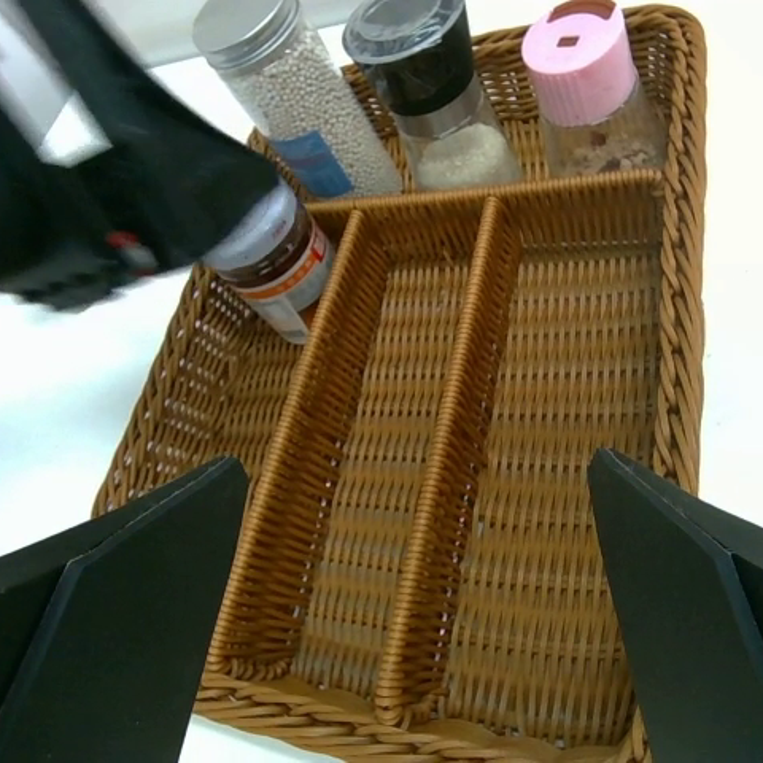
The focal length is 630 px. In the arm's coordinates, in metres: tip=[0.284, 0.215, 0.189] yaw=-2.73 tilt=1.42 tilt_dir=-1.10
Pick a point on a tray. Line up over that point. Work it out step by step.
Tray: at (418, 612)
Spot straight below the gripper: (558, 601)
Error right in the picture: about -0.049 m
Error up in the picture: about -0.008 m
Picture right, in the arm's axes = (cos(yaw), sin(yaw)) = (cos(-2.73), sin(-2.73)) = (-0.916, -0.400)
Picture up, in the arm's axes = (-sin(yaw), cos(yaw)) = (0.400, -0.916)
Move = error right * picture right + error up * picture up = -0.049 * (-0.916, -0.400) + (-0.008) * (0.400, -0.916) = (0.042, 0.027) m
Target = tip + move = (0.284, 0.215) + (0.042, 0.027) = (0.326, 0.242) m
Distance to move = sqrt(0.042^2 + 0.027^2) = 0.050 m
Lined up to begin with (within 0.02 m)? 0.050 >= 0.02, so no
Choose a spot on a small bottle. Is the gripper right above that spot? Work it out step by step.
Small bottle: at (601, 126)
Spot straight below the gripper: (558, 601)
Error right in the picture: about 0.060 m
Error up in the picture: about 0.197 m
Picture right, in the arm's axes = (cos(yaw), sin(yaw)) = (cos(-2.73), sin(-2.73)) = (-0.916, -0.400)
Picture up, in the arm's axes = (-sin(yaw), cos(yaw)) = (0.400, -0.916)
Move = error right * picture right + error up * picture up = 0.060 * (-0.916, -0.400) + 0.197 * (0.400, -0.916) = (0.024, -0.204) m
Target = tip + move = (0.284, 0.215) + (0.024, -0.204) = (0.308, 0.011) m
Distance to move = sqrt(0.024^2 + (-0.204)^2) = 0.205 m
Lined up (within 0.02 m)? 0.205 >= 0.02, so no
